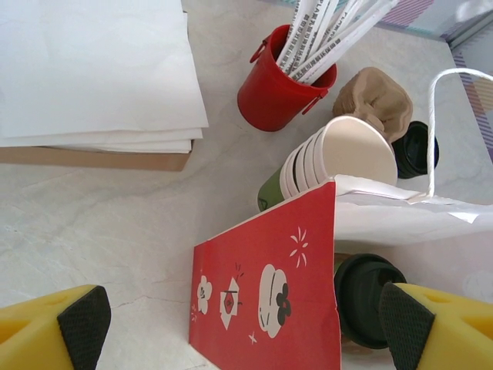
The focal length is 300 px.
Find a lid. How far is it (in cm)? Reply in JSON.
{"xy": [362, 277], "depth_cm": 28.7}
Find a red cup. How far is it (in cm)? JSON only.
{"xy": [271, 98], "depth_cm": 39.2}
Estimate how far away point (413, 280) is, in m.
0.315
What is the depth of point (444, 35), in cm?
76.3
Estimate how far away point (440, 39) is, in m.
0.751
